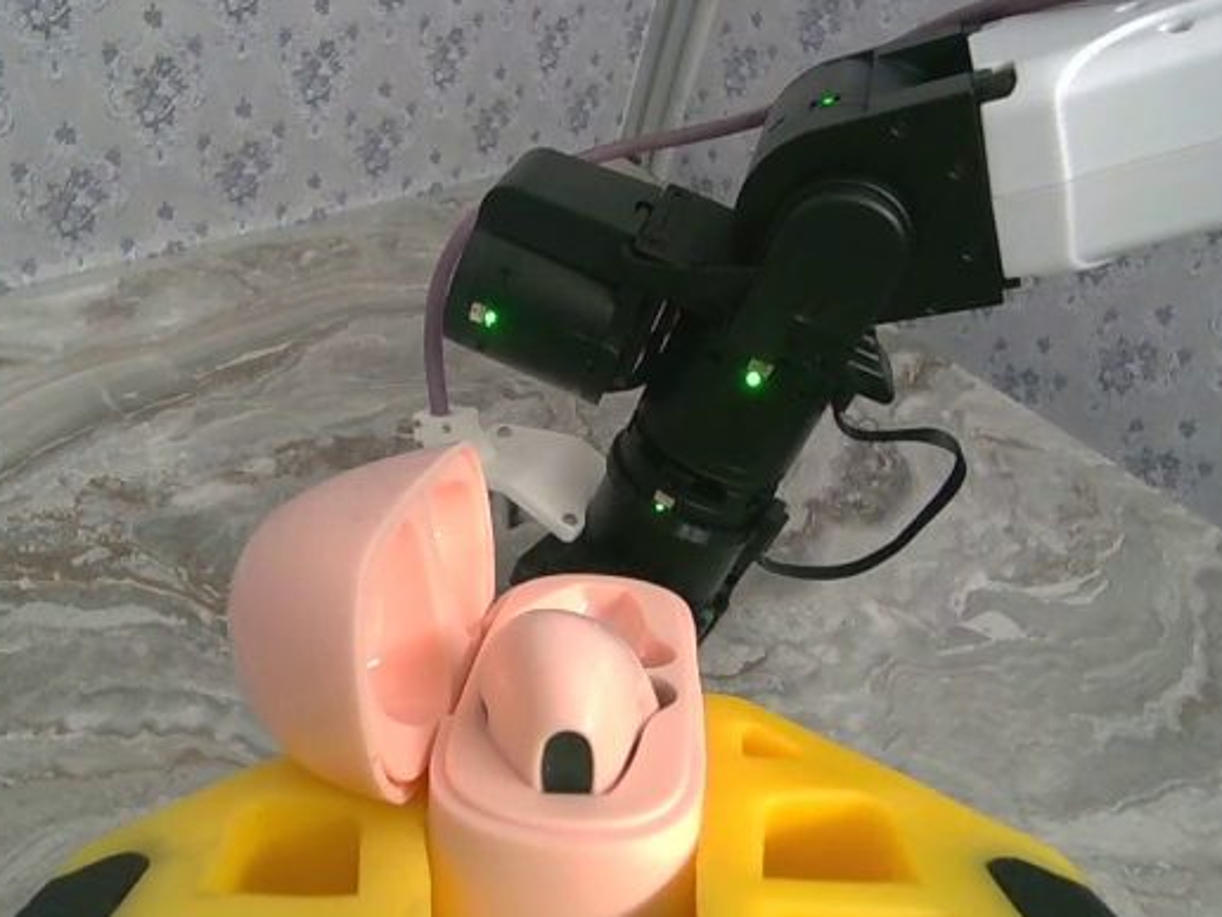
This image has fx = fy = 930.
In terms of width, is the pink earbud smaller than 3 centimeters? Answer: yes
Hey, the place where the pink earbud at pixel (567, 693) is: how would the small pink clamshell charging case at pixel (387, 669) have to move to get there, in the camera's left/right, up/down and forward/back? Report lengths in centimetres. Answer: right by 1.4, then down by 0.0, then back by 0.6
